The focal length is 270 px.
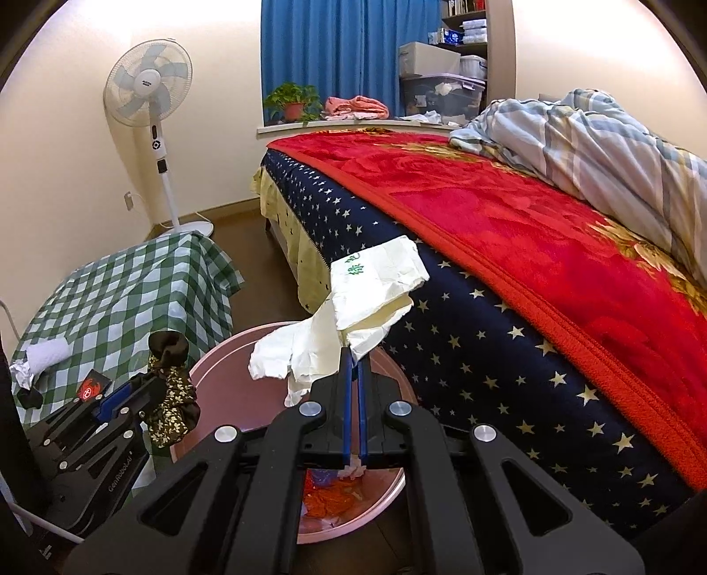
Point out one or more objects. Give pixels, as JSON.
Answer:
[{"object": "standing fan", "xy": [152, 102]}]

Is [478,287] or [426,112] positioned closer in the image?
[478,287]

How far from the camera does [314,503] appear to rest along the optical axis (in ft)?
1.046

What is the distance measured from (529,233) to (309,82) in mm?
2206

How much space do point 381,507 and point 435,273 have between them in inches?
7.33

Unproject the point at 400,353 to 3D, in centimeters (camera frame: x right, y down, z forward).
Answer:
(4.7, 6.2, 26.3)

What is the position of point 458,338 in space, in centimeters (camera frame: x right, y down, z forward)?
(7.3, 3.3, 17.6)

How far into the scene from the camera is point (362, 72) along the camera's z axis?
1.746 meters

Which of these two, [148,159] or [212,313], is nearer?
[212,313]

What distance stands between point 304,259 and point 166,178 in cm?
114.0

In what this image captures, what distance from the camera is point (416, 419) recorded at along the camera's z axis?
2.87 inches

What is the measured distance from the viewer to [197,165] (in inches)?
48.12

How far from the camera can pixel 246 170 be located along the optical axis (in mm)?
1385

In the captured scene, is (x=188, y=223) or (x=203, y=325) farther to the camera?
(x=188, y=223)

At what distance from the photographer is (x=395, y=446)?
2.66 inches

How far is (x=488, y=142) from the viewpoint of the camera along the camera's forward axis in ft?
2.031

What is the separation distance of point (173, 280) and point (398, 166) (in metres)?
0.399

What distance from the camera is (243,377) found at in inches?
12.07
